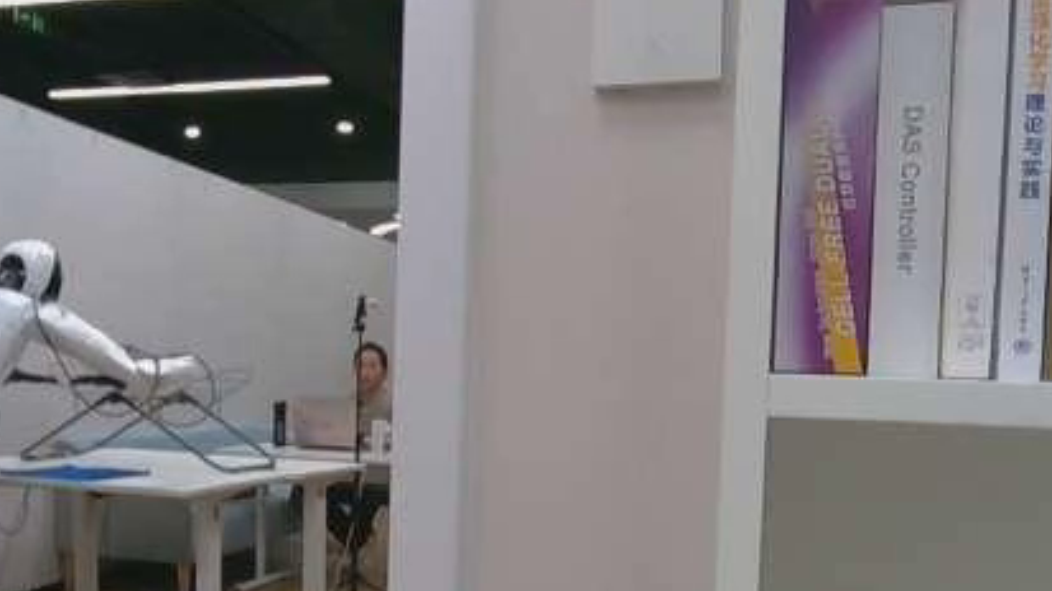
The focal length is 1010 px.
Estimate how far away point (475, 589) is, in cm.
72.5
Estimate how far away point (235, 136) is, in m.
6.611
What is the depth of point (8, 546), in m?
4.084
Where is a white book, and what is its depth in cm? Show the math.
Location: (915, 31)
Opposite edges: (877, 188), (946, 191)
Size in the image = √((946 - 877)² + (191 - 188)²) = 69 px
Physical size ≈ 3.0 cm
Distance = focal length · physical size / size in the image = 1010 · 3.0 / 69 = 43.9 cm
